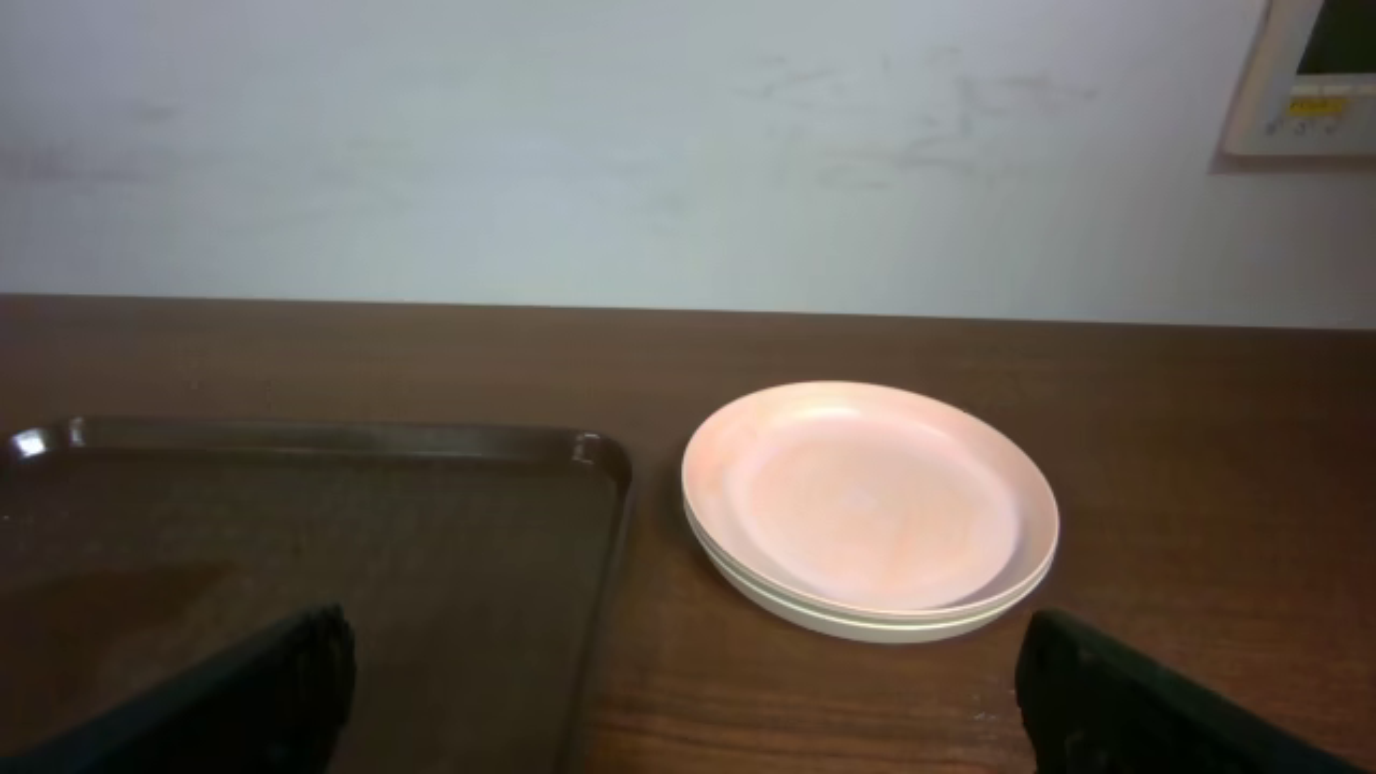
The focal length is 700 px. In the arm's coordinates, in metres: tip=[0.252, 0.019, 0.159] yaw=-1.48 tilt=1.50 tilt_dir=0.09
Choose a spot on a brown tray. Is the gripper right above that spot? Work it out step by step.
Brown tray: at (188, 527)
Spot straight below the gripper: below the image
Gap right in the image ≈ -0.273 m
Gap up in the image ≈ 0.224 m
Image right, in the arm's axes = (cos(yaw), sin(yaw)) = (cos(-1.48), sin(-1.48)) = (0.091, -0.996)
Image up, in the arm's axes = (-sin(yaw), cos(yaw)) = (0.996, 0.091)
Move = gap right × image right + gap up × image up = -0.273 × (0.091, -0.996) + 0.224 × (0.996, 0.091) = (0.198, 0.292) m
Target = tip + move = (0.252, 0.019) + (0.198, 0.292) = (0.450, 0.311) m
Distance to move = √(0.198² + 0.292²) = 0.353 m
Lined up (within 0.02 m)? 0.353 ≥ 0.02, so no
